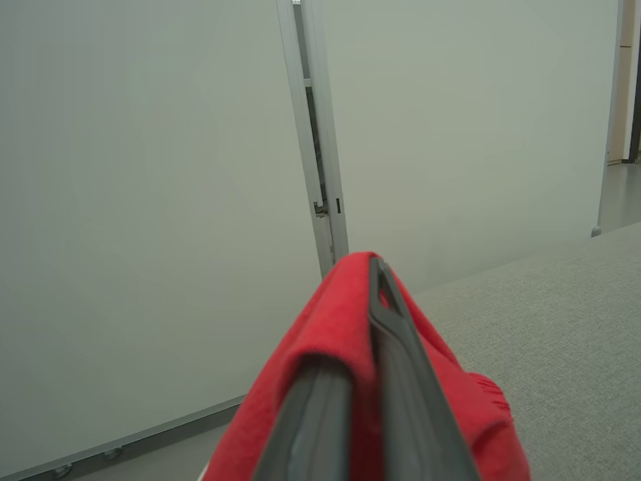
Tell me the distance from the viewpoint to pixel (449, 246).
The depth is 886mm.
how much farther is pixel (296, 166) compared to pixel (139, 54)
My estimate is 137mm.
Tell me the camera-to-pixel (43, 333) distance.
Maybe 651mm.
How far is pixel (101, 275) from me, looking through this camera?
657mm.
